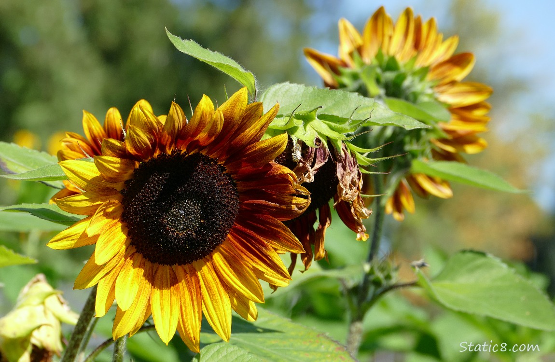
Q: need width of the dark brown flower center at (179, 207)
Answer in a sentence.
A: To fit around the dark brown flower center at (179, 207), the fingers should spread 6.1cm.
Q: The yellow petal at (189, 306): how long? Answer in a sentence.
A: Based on the photo, the length of the yellow petal at (189, 306) is estimated at 4.4cm.
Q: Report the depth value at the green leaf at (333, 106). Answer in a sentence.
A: Measured from the camera, the green leaf at (333, 106) is 42.8cm away.
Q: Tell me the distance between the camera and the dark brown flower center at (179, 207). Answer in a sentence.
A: The dark brown flower center at (179, 207) lies at roughly 43.4cm from the camera.
